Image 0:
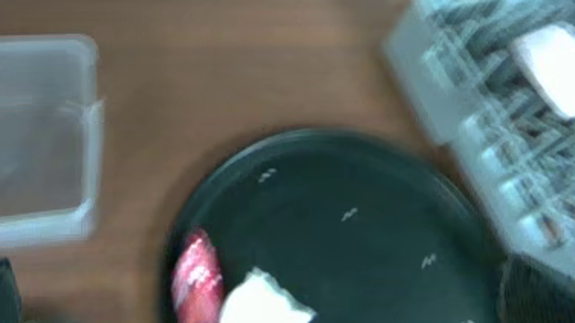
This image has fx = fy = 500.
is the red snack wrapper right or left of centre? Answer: Left
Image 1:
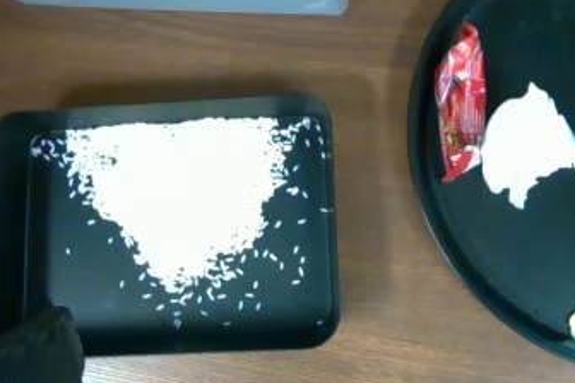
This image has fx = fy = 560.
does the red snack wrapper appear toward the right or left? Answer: Right
